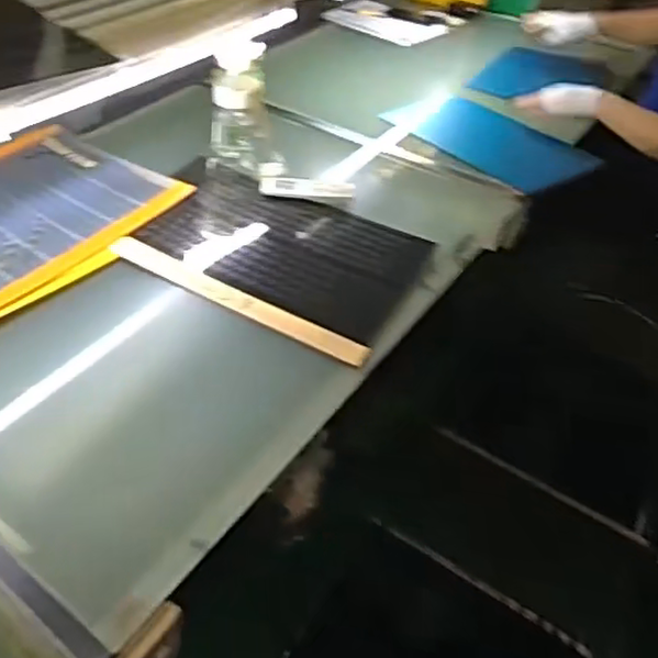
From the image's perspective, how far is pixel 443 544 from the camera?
6.518 feet

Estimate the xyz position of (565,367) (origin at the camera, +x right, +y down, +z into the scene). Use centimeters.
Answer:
(74.2, 10.6, 258.2)

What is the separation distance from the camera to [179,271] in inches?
44.04

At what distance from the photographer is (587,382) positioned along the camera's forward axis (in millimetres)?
2536

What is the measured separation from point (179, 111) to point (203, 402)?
0.66 m

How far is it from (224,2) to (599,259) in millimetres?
1510

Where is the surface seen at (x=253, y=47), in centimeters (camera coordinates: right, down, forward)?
(-14.5, -54.0, 130.0)

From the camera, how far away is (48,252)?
1.10m

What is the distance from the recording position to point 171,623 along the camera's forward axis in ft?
2.48

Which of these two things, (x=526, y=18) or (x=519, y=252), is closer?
(x=526, y=18)

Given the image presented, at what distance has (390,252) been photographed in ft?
4.24

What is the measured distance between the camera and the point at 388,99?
7.998 ft

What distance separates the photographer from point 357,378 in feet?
3.30

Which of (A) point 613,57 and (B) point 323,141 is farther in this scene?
(A) point 613,57

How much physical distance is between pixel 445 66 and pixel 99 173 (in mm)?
1529

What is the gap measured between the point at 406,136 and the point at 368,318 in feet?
3.19

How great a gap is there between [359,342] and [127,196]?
1.629ft

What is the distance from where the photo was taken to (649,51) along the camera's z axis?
7.451 feet

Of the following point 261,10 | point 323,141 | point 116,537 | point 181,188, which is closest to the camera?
point 116,537

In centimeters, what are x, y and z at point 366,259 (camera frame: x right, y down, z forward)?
(5.7, -12.6, 127.5)

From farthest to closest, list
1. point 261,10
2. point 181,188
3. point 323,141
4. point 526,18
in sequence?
point 526,18 → point 323,141 → point 261,10 → point 181,188

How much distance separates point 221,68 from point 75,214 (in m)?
0.41

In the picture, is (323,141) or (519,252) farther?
(519,252)
